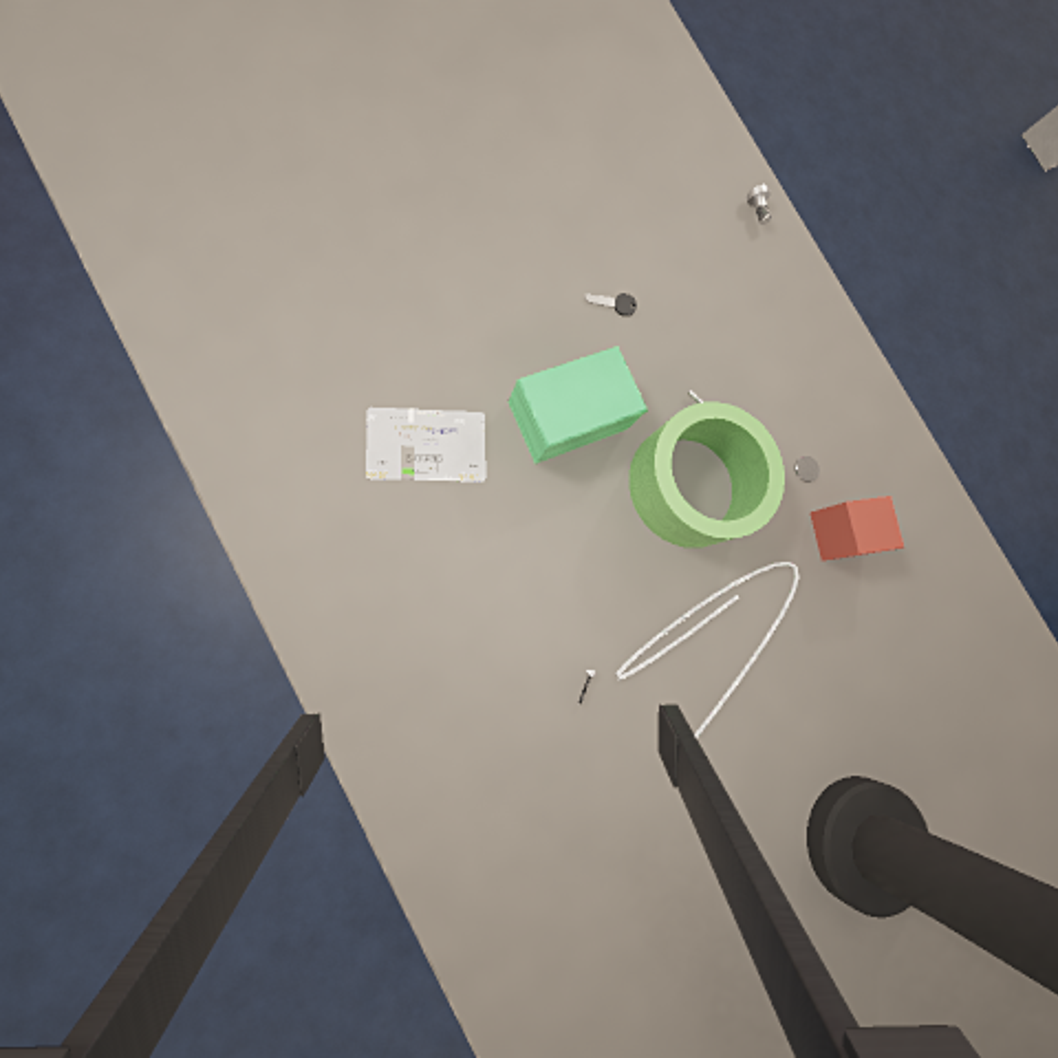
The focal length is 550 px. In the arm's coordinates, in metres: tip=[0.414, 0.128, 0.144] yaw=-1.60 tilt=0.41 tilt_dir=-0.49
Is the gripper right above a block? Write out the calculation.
Block: pixel (576, 404)
Where the gripper would land: (446, 671)
Offset right in the picture ≈ 0.089 m
Offset up in the picture ≈ 0.182 m
Picture right, in the arm's axes = (cos(yaw), sin(yaw)) = (cos(-1.60), sin(-1.60)) = (-0.029, -1.000)
Picture up, in the arm's axes = (-sin(yaw), cos(yaw)) = (1.000, -0.029)
Move = offset right * picture right + offset up * picture up = 0.089 * (-0.029, -1.000) + 0.182 * (1.000, -0.029) = (0.179, -0.094) m
Goal = tip + move = (0.414, 0.128) + (0.179, -0.094) = (0.593, 0.034) m
Distance to move = sqrt(0.179^2 + (-0.094)^2) = 0.202 m
Lined up (within 0.02 m)? 0.202 >= 0.02, so no
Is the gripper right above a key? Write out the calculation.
Key: pixel (616, 303)
Where the gripper would land: (446, 671)
Offset right in the picture ≈ 0.140 m
Offset up in the picture ≈ 0.289 m
Picture right, in the arm's axes = (cos(yaw), sin(yaw)) = (cos(-1.60), sin(-1.60)) = (-0.029, -1.000)
Picture up, in the arm's axes = (-sin(yaw), cos(yaw)) = (1.000, -0.029)
Move = offset right * picture right + offset up * picture up = 0.140 * (-0.029, -1.000) + 0.289 * (1.000, -0.029) = (0.285, -0.148) m
Goal = tip + move = (0.414, 0.128) + (0.285, -0.148) = (0.699, -0.020) m
Distance to move = sqrt(0.285^2 + (-0.148)^2) = 0.321 m
Lined up (within 0.02 m)? 0.321 >= 0.02, so no
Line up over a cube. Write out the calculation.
Cube: pixel (856, 527)
Where the gripper would land: (446, 671)
Offset right in the picture ≈ 0.303 m
Offset up in the picture ≈ 0.096 m
Picture right, in the arm's axes = (cos(yaw), sin(yaw)) = (cos(-1.60), sin(-1.60)) = (-0.029, -1.000)
Picture up, in the arm's axes = (-sin(yaw), cos(yaw)) = (1.000, -0.029)
Move = offset right * picture right + offset up * picture up = 0.303 * (-0.029, -1.000) + 0.096 * (1.000, -0.029) = (0.087, -0.306) m
Goal = tip + move = (0.414, 0.128) + (0.087, -0.306) = (0.501, -0.178) m
Distance to move = sqrt(0.087^2 + (-0.306)^2) = 0.318 m
Lined up before moving (within 0.02 m)? 0.318 >= 0.02, so no
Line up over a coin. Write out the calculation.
Coin: pixel (807, 468)
Where the gripper would land: (446, 671)
Offset right in the picture ≈ 0.301 m
Offset up in the picture ≈ 0.153 m
Picture right, in the arm's axes = (cos(yaw), sin(yaw)) = (cos(-1.60), sin(-1.60)) = (-0.029, -1.000)
Picture up, in the arm's axes = (-sin(yaw), cos(yaw)) = (1.000, -0.029)
Move = offset right * picture right + offset up * picture up = 0.301 * (-0.029, -1.000) + 0.153 * (1.000, -0.029) = (0.144, -0.305) m
Goal = tip + move = (0.414, 0.128) + (0.144, -0.305) = (0.558, -0.177) m
Distance to move = sqrt(0.144^2 + (-0.305)^2) = 0.337 m
Lined up before moving (within 0.02 m)? 0.337 >= 0.02, so no
